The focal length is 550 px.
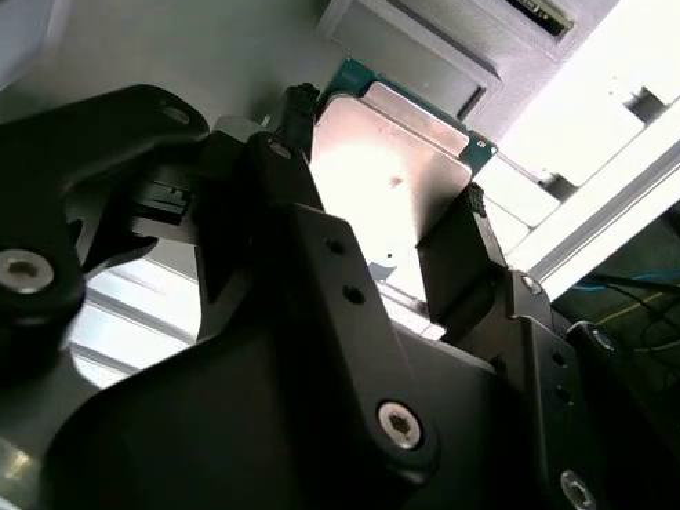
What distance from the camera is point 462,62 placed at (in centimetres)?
16.8

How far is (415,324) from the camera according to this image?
0.260 meters

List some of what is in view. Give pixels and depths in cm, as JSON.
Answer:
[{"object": "cpu", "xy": [386, 177], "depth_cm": 14.8}]

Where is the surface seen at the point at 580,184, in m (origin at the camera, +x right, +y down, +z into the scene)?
(0.093, -0.027, 0.213)

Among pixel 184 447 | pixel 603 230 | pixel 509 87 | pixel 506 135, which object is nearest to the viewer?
pixel 184 447

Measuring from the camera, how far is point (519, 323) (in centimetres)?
10.8

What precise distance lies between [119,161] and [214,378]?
1.69 inches

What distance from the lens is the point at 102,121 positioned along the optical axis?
96mm

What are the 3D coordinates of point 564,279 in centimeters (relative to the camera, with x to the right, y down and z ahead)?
(9.8, 1.1, 23.9)

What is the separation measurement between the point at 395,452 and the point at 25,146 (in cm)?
6.8

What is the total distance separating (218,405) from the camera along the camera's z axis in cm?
6.7

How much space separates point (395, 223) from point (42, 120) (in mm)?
95

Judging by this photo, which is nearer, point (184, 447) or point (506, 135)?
point (184, 447)

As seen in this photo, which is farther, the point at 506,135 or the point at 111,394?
the point at 506,135

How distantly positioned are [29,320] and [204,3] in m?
0.136

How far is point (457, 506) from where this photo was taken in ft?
0.232

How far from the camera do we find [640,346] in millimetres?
1411

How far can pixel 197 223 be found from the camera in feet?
0.373
